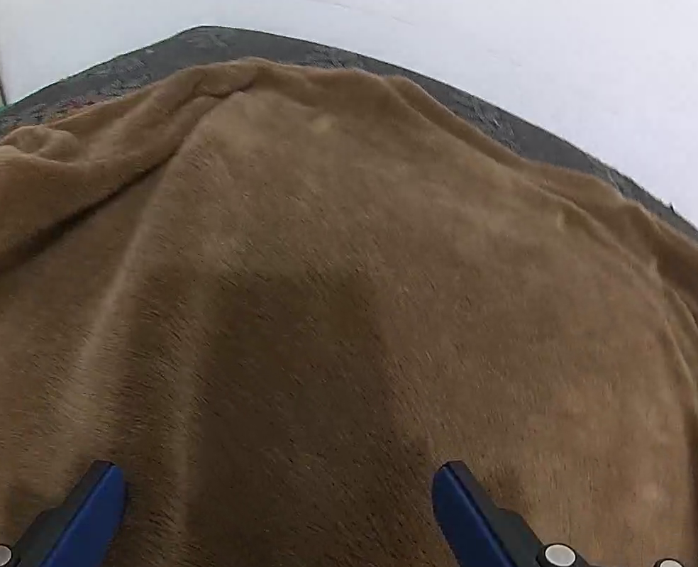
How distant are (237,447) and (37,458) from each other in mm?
64

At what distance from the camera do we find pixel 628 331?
19.9 cm

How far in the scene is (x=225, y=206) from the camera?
0.614ft

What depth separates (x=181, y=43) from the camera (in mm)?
428

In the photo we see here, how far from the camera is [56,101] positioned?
298mm

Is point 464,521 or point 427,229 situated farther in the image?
point 427,229

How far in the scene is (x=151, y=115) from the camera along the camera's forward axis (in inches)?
8.69

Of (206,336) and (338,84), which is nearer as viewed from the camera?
(206,336)

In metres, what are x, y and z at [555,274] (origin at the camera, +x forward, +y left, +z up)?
(0.212, -0.109, 0.007)

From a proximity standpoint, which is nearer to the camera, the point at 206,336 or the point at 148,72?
the point at 206,336

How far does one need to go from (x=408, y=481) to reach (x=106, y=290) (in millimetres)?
128

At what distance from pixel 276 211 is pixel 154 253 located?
59mm

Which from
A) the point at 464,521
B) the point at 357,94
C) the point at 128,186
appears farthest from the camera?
the point at 357,94

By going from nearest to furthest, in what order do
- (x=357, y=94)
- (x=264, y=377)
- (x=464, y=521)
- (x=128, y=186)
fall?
(x=464, y=521) → (x=264, y=377) → (x=128, y=186) → (x=357, y=94)

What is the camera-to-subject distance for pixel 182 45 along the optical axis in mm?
423

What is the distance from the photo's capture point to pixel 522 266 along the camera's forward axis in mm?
209

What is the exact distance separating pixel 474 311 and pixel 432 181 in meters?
0.099

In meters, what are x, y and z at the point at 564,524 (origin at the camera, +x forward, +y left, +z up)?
(0.125, -0.082, -0.081)

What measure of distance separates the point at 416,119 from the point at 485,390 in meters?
0.205

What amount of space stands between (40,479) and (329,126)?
0.252 m

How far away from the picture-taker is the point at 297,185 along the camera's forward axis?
0.211 metres

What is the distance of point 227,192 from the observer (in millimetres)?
194

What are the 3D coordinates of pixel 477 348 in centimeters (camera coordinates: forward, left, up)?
(16.6, -5.1, -2.4)
